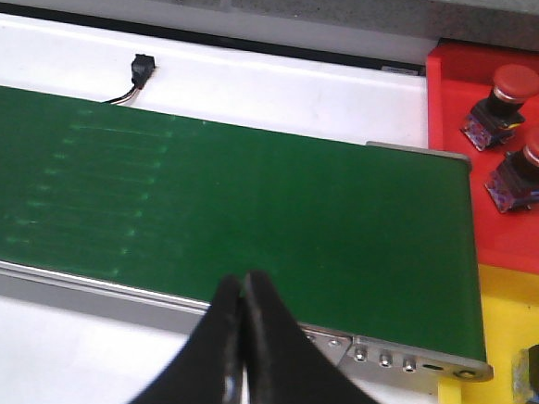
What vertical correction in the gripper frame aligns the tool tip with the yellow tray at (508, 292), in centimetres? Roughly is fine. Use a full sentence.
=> The TCP, moving up or down in the gripper's frame to center on the yellow tray at (508, 292), needs to go 13 cm down.
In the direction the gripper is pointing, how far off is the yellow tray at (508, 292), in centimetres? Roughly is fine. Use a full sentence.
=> The axial distance from the jaws to the yellow tray at (508, 292) is 19 cm.
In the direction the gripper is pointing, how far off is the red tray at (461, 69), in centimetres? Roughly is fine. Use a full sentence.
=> The axial distance from the jaws to the red tray at (461, 69) is 39 cm.
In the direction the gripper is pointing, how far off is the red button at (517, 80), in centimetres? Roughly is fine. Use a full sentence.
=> The axial distance from the jaws to the red button at (517, 80) is 29 cm.
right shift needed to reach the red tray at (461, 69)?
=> yes
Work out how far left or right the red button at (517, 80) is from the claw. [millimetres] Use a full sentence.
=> Compared with the fingertips, the red button at (517, 80) sits off to the side by 231 mm right.
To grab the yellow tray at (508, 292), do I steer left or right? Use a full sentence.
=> To center on the yellow tray at (508, 292), the arm must translate right.
